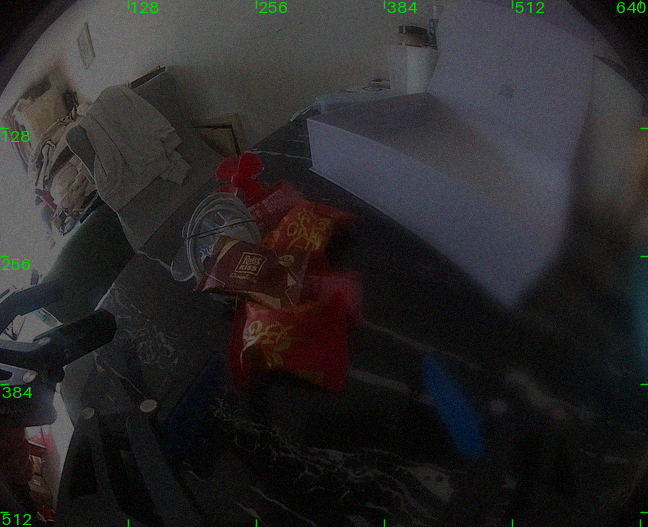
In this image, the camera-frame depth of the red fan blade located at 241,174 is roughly 0.207 metres.
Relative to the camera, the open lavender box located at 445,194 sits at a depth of 0.135 metres.
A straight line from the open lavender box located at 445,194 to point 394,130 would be 0.194 metres long.
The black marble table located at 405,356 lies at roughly 0.131 metres from the camera.
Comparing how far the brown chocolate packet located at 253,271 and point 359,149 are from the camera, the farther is point 359,149.
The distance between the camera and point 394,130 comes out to 0.269 metres.
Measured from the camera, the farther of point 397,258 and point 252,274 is point 397,258.
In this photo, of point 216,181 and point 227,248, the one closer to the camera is point 227,248.
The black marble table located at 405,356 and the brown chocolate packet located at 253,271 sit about 0.099 metres from each other.
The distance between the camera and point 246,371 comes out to 0.115 metres.
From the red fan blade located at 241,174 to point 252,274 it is 0.122 metres.
